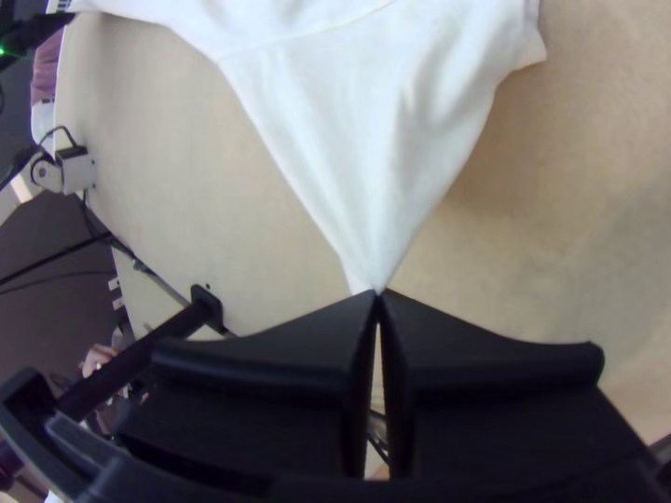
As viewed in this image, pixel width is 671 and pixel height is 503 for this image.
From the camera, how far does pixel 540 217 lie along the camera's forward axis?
165 mm

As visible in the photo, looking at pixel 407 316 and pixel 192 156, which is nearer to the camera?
pixel 407 316

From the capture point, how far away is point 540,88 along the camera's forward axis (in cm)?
13.6

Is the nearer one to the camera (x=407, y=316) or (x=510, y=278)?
(x=407, y=316)

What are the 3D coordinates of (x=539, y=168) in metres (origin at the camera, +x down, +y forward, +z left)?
(-0.047, 0.155, -0.118)

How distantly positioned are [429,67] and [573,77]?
8.7cm

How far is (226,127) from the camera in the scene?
0.24 m

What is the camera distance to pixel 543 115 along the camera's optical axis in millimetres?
142

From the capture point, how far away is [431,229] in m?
0.20

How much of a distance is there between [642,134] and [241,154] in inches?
11.39

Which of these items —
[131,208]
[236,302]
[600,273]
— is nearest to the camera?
[600,273]

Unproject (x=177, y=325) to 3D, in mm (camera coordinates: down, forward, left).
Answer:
(83, 309, 171)

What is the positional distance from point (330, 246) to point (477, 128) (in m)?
0.13

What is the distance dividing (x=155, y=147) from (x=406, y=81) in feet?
0.91

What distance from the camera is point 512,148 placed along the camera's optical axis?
0.518 ft

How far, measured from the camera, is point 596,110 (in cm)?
12.4

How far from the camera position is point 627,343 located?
0.16 metres

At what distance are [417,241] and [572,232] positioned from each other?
0.341ft

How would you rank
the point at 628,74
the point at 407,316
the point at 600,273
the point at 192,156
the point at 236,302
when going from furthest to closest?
the point at 236,302
the point at 192,156
the point at 600,273
the point at 628,74
the point at 407,316

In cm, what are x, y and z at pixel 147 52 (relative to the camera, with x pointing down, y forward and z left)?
(-20.6, 25.8, 21.9)

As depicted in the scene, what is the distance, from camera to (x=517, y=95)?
0.14 m

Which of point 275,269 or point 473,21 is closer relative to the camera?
point 473,21

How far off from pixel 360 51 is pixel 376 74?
0.02 metres
